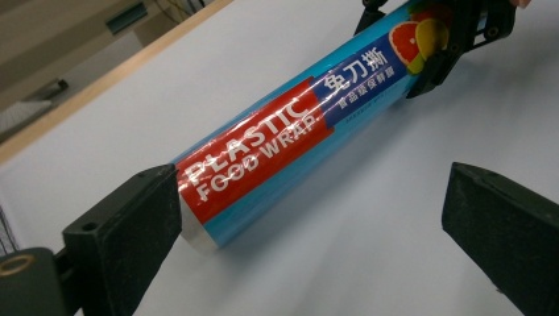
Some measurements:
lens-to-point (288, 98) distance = 17.8 cm
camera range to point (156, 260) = 7.9 cm
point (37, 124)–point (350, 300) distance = 42.6 cm
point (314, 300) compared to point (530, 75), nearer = point (314, 300)
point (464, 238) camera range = 8.5 cm
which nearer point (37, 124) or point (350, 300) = point (350, 300)
